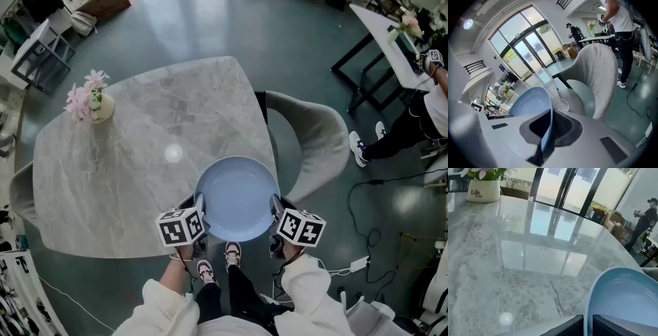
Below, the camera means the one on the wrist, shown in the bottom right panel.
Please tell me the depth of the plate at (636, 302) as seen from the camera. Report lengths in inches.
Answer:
4.3 in.
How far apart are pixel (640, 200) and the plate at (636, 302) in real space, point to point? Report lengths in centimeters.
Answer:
375.6 cm.
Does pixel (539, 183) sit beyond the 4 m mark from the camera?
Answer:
No.
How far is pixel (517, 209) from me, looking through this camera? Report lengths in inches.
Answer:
14.1 in.
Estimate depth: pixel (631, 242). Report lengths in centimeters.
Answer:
229.2 cm.
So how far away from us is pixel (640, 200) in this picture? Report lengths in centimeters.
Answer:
225.5 cm.
